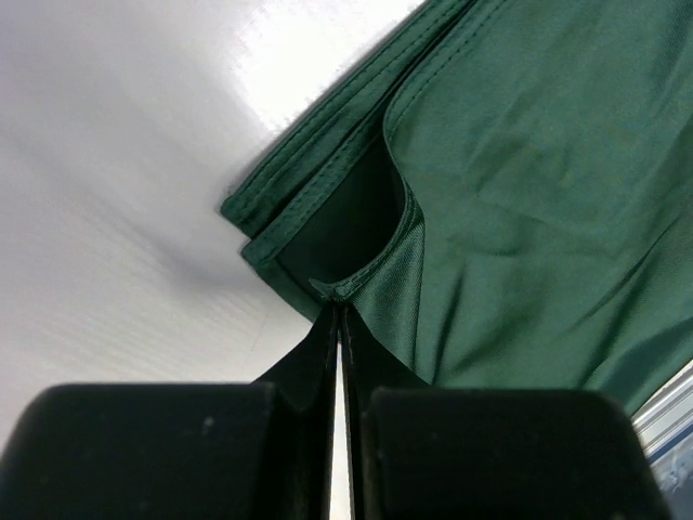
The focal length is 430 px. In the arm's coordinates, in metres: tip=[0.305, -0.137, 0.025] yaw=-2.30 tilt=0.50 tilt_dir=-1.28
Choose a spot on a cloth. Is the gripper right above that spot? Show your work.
Cloth: pixel (484, 190)
Spot straight below the gripper: (331, 302)
Error right in the picture ~ 0.063 m
Error up in the picture ~ 0.036 m
Picture right, in the arm's axes = (cos(yaw), sin(yaw)) = (cos(-2.30), sin(-2.30)) = (-0.666, -0.746)
Picture up, in the arm's axes = (-sin(yaw), cos(yaw)) = (0.746, -0.666)
Move = error right * picture right + error up * picture up = 0.063 * (-0.666, -0.746) + 0.036 * (0.746, -0.666) = (-0.015, -0.071) m
New position = tip + move = (0.305, -0.137) + (-0.015, -0.071) = (0.290, -0.208) m
Length of the move = sqrt((-0.015)**2 + (-0.071)**2) = 0.073 m
Lined up (within 0.02 m)? 0.073 >= 0.02, so no
